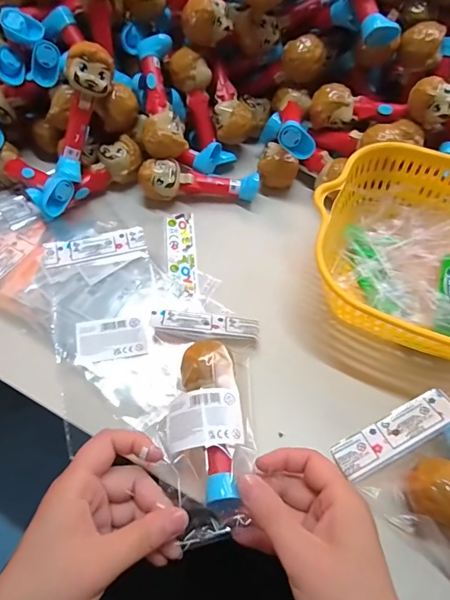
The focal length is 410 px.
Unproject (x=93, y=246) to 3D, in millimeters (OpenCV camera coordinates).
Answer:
(-133, -54, 413)

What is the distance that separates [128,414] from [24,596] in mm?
132

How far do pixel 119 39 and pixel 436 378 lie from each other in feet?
1.535

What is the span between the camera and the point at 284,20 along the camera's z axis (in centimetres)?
43.0

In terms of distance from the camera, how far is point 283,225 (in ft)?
1.484

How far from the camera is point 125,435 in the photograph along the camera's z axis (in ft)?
0.926

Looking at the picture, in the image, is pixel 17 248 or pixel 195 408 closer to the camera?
pixel 195 408

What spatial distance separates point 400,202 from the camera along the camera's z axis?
1.408 ft

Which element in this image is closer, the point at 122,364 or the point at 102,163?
the point at 122,364

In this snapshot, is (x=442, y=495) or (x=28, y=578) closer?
(x=28, y=578)

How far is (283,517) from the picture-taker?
25.5cm

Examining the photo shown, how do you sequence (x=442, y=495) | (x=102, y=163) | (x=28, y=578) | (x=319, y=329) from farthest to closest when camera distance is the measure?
(x=102, y=163) → (x=319, y=329) → (x=442, y=495) → (x=28, y=578)

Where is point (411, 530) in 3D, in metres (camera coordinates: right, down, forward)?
(0.136, 0.168, 0.299)

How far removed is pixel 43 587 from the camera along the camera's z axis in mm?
234

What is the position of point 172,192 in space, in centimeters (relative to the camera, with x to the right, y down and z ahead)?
(-5.6, -11.4, 43.3)

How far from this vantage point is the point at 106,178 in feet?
1.454

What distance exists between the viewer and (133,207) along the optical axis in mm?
449

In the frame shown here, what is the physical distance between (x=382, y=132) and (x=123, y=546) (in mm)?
409

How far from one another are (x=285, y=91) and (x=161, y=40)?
14.3cm

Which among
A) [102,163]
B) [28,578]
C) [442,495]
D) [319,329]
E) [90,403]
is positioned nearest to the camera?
[28,578]

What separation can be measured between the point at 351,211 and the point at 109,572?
1.221 ft

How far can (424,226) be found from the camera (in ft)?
1.341

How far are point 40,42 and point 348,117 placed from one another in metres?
0.318
